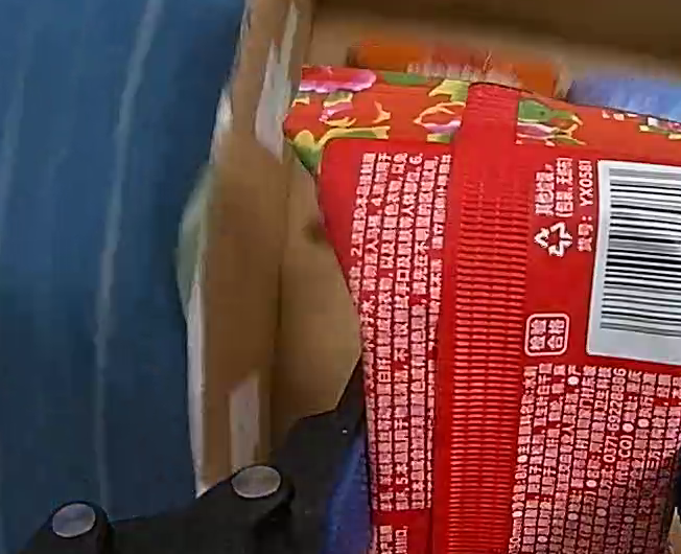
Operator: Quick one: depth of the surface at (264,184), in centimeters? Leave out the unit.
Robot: 21.9
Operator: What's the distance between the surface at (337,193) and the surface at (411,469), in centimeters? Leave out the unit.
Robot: 4.0
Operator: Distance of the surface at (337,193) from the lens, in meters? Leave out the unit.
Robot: 0.087
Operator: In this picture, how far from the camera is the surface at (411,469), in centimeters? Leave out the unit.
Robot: 9.0
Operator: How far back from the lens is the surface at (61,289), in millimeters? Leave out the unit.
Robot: 277
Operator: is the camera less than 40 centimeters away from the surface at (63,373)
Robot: Yes.
